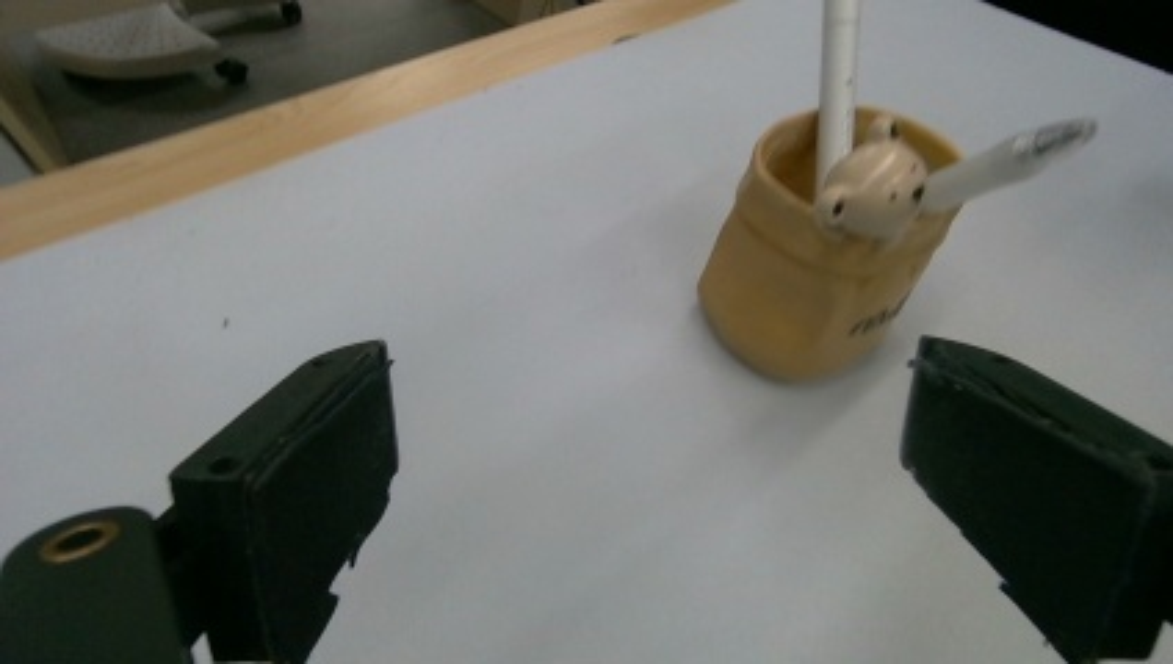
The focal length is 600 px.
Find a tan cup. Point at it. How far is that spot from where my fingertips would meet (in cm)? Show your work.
Where the fingertips would meet: at (642, 366), depth ≈ 11.2 cm
Tan cup: at (803, 289), depth ≈ 20.3 cm
Forward = object depth - fingertip depth = 20.3 - 11.2 = 9.1 cm
Right of the fingertips ≈ 6.4 cm
Down from the fingertips ≈ -2.1 cm
Distance = sqrt(forward^2 + right^2 + down^2) = sqrt(9.1^2 + 6.4^2 + (-2.1)^2) = 11.3 cm
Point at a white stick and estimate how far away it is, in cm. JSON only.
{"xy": [834, 117], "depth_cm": 21.0}
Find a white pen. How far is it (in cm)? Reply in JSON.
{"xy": [1027, 150], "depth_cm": 14.4}
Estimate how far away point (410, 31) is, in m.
1.686
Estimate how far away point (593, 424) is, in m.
0.225
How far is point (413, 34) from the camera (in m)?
1.671
